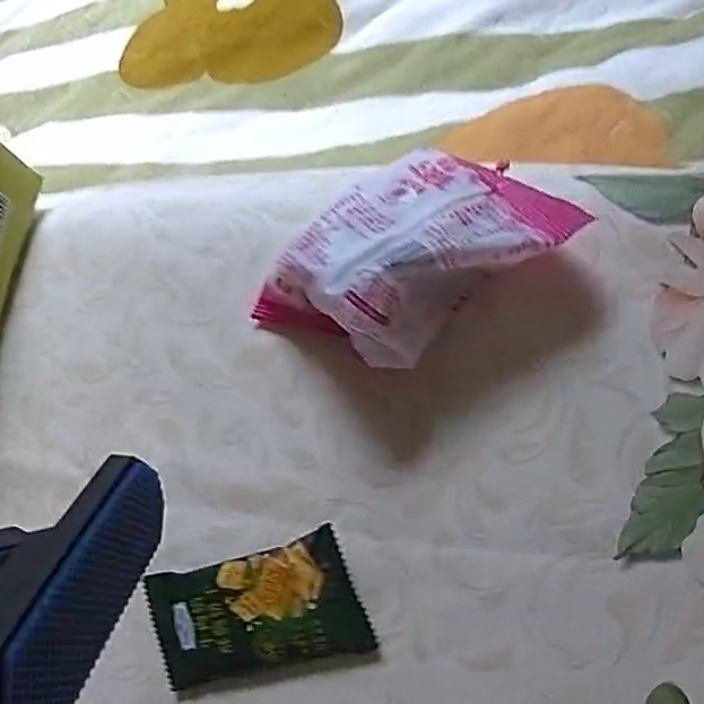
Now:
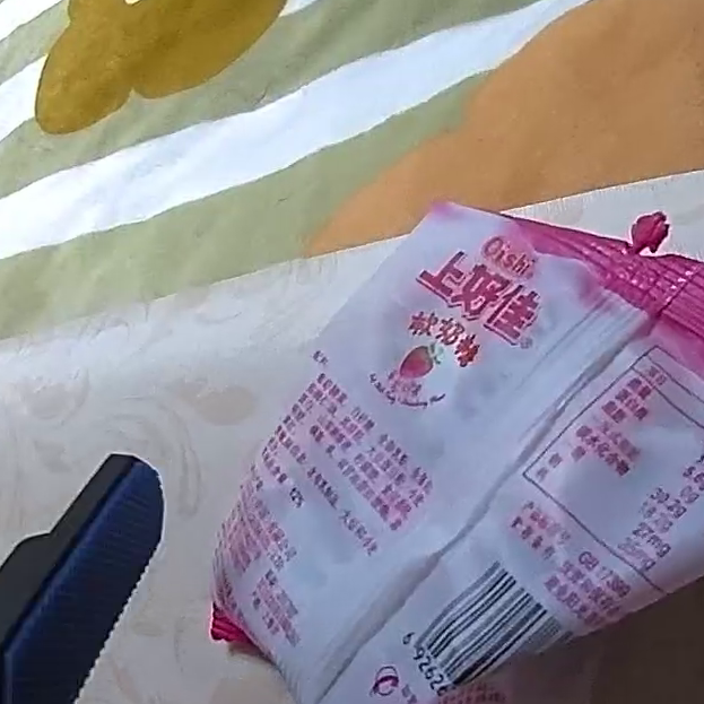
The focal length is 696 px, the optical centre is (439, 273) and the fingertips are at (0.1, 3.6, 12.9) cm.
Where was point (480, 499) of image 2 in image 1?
[413, 225]
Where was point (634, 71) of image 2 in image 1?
[545, 140]
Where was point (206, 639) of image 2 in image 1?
[245, 320]
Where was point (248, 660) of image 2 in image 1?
[269, 329]
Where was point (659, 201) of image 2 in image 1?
[516, 172]
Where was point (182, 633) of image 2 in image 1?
[229, 320]
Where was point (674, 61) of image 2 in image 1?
[571, 139]
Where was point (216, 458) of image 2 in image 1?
[281, 232]
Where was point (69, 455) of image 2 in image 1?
[182, 238]
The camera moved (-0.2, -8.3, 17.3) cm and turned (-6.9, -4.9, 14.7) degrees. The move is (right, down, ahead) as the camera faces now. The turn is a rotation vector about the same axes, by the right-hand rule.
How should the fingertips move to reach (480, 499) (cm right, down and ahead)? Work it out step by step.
Match in image 1: (413, 225)
Lens distortion: small
With the camera's turn undone = (413, 225) rotated by (6.9, 4.9, -14.7) degrees = (450, 141)
Parallax in y = 141 − 499 = -358 px
Pixels from centre = 141 − 273 = -132 px
Depth = (focal length × move down − pixels from centre × move ahead) ÷ parallax = (696 × (-8.3) − (-132) × 17.3) ÷ (-358) = (-5776.8 − (-2283.6)) ÷ (-358) = -3493.2 ÷ (-358) = 9.8 cm
Right of the camera = (x − centre x) × depth ÷ focal length = (480 − 439) × 9.8 ÷ 696 = 0.6 cm
Down from the camera = (y − centre y) × depth ÷ focal length = (499 − 273) × 9.8 ÷ 696 = 3.2 cm
From the fingertips = (right, down, depth) − fingertips = (0.6, 3.2, 9.8) − (0.1, 3.6, 12.9) = (0.5, -0.4, -3.1) cm
Between the fingers? maybe
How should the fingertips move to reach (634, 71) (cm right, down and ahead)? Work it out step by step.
Match in image 1: (545, 140)
Lens distortion: too large to triangulate
Estimated depth ≈ 27.9 cm
Right of the camera ≈ 8.3 cm
Down from the camera ≈ -8.6 cm
From the fingertips = (right, down, depth) − fingertips = (8.3, -8.6, 27.9) − (0.1, 3.6, 12.9) = (8.2, -12.2, 15.0) cm
Between the fingers? no
